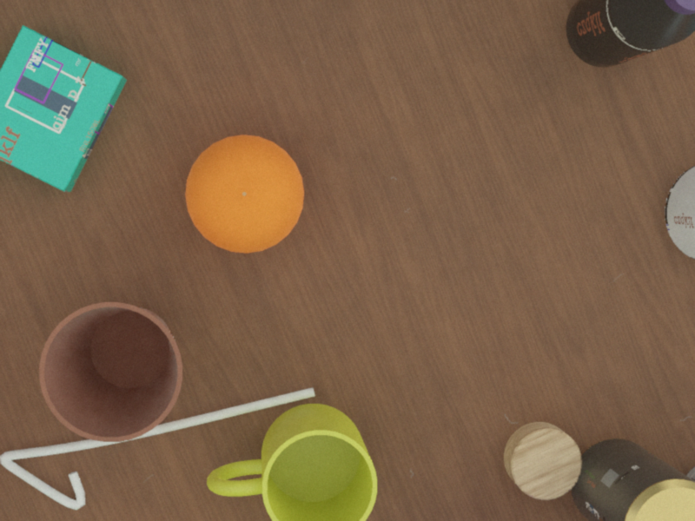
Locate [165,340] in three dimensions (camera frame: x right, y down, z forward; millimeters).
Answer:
(-127, 56, 749)

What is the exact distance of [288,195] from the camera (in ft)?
2.270

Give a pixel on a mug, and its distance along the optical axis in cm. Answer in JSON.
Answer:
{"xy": [307, 469], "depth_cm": 76.3}

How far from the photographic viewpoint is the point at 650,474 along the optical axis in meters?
0.684

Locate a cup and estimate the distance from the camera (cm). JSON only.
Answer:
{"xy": [110, 372], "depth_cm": 74.7}

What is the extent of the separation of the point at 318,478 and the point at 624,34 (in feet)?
1.204

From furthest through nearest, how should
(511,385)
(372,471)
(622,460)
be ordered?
(511,385) > (622,460) > (372,471)

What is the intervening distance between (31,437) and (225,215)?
8.63 inches

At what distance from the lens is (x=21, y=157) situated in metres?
0.712

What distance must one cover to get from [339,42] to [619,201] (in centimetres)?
23.2

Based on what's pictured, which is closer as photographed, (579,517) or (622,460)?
(622,460)

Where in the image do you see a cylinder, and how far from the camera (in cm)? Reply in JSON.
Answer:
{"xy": [542, 460], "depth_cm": 75.5}

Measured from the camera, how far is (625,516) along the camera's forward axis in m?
0.667

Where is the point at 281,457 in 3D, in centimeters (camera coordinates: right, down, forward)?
(-4.7, 14.0, 76.1)

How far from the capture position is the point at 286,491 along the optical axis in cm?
76.2

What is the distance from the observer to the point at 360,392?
0.767m

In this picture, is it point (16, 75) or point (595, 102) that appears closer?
point (16, 75)

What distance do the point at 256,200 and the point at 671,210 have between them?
0.299 meters

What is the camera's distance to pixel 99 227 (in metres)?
0.744

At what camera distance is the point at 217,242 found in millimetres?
701
